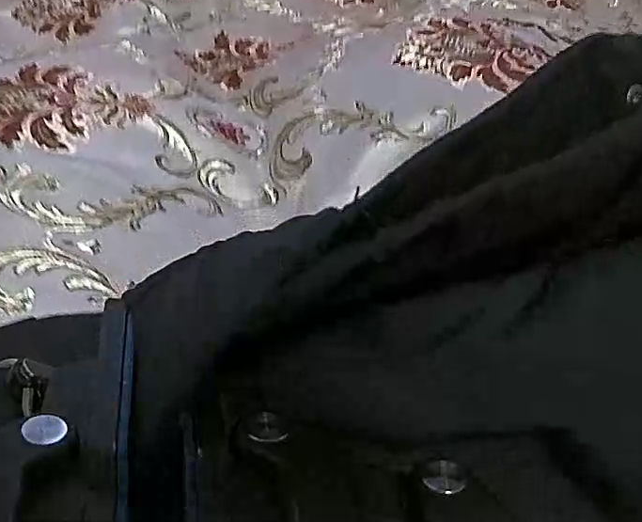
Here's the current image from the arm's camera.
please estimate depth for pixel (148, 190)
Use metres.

0.43 m.

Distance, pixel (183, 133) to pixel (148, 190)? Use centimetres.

9 cm.

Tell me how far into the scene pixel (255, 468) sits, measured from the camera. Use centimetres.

8 cm.

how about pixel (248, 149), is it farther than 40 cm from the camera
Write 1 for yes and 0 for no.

1

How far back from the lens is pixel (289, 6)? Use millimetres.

804 mm.

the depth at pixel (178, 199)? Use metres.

0.44 m.

